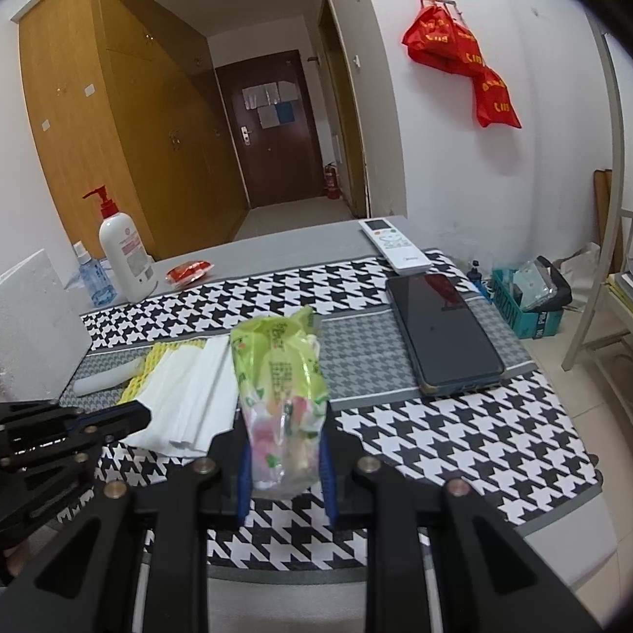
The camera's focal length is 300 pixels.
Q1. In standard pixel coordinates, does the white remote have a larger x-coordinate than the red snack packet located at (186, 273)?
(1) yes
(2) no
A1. 1

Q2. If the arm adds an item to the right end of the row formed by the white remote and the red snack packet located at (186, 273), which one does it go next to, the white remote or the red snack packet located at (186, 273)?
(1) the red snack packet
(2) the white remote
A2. 2

